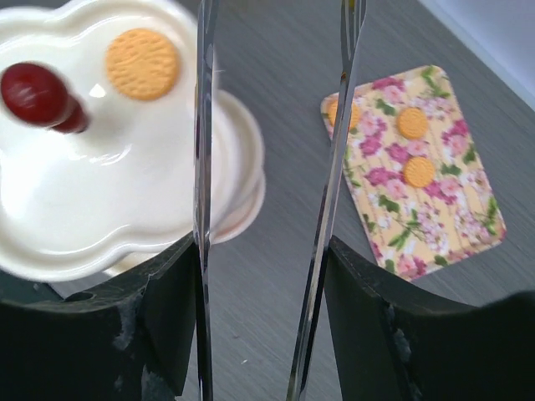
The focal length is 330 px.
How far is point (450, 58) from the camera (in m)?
0.529
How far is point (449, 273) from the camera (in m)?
0.495
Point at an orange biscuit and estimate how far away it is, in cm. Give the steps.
Location: (413, 125)
Edges: (412, 107), (412, 139)
Size in pixels = 139 - 107 = 32 px
Real size ≈ 5.0 cm
Depth = focal length * real size / size in pixels = 330 * 5.0 / 32 = 51.6 cm
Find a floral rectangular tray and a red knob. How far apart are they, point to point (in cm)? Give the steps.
Floral rectangular tray: at (422, 230), depth ≈ 49.2 cm
Red knob: at (36, 95), depth ≈ 14.3 cm
Difference across the image ≈ 34.7 cm
Depth difference = 49.2 - 14.3 = 34.9 cm
Distance = sqrt(difference across the image^2 + depth difference^2) = sqrt(34.7^2 + 34.9^2) = 49.2 cm
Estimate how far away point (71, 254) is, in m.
0.215
